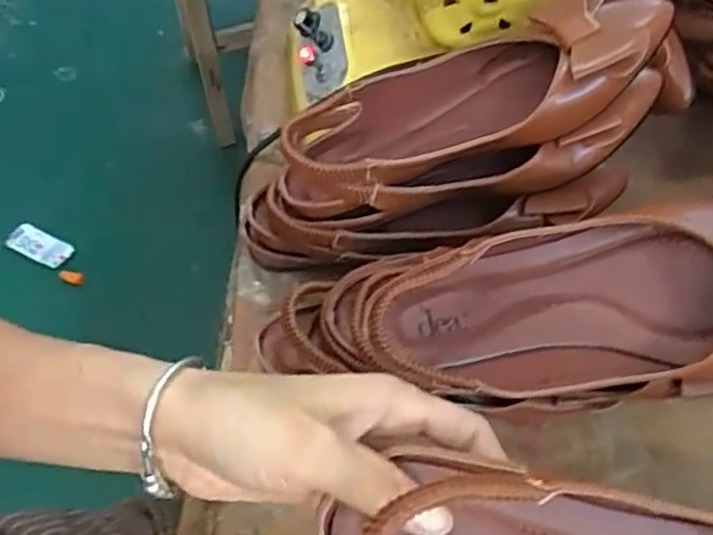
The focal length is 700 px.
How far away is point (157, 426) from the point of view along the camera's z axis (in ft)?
0.877

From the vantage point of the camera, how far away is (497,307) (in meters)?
0.389

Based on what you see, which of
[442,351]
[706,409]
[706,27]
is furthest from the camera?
[706,27]

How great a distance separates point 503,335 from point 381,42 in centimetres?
26.7

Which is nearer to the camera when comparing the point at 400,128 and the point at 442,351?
the point at 442,351

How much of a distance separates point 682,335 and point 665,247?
1.81 inches

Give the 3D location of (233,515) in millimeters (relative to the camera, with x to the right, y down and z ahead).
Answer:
(-74, 151, 430)

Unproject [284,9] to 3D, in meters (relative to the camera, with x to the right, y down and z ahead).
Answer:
(-0.070, -0.250, 0.678)

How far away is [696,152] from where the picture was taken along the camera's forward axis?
0.567 metres

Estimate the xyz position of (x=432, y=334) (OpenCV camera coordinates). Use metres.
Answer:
(0.043, 0.038, 0.395)

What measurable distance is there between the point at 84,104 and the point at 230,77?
0.468m

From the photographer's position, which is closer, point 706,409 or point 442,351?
point 442,351

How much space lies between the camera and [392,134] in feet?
1.567

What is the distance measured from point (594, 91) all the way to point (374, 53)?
0.192 metres

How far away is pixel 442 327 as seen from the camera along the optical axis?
1.294 ft

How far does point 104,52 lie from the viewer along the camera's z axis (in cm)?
172.7

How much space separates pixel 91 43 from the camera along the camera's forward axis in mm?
1763

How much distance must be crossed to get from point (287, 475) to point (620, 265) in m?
0.218

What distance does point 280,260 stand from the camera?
0.506 m

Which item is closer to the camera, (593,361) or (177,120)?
(593,361)

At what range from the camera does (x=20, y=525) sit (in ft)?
1.605

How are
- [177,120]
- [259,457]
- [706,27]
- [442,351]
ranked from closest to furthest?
[259,457], [442,351], [706,27], [177,120]
